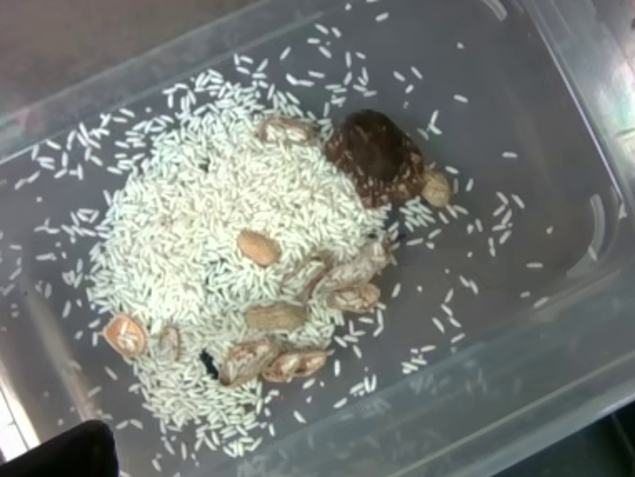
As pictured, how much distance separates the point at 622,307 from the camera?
0.219 metres

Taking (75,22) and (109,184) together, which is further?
(109,184)

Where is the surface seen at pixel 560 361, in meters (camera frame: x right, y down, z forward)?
(0.096, 0.048, 0.203)

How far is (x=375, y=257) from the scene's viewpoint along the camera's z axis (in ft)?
0.754

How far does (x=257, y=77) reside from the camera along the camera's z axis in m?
0.245

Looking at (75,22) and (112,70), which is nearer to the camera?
(75,22)

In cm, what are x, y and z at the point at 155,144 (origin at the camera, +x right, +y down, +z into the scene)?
(-6.9, -4.1, 24.5)

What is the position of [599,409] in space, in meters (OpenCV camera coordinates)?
(0.079, 0.048, 0.143)

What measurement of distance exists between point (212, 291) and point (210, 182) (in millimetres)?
47

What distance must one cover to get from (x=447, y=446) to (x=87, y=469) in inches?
3.84

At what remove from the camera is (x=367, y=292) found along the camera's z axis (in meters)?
0.229

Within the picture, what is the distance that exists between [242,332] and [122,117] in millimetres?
108

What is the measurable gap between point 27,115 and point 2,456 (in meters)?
0.144

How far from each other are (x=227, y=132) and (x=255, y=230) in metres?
0.046

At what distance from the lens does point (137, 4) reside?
21.4cm

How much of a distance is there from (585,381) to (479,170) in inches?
4.31

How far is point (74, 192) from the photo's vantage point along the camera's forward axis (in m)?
0.246

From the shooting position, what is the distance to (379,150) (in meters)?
0.218

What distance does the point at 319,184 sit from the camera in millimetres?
237

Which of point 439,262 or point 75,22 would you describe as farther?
point 439,262

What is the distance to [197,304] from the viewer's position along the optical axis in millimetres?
236
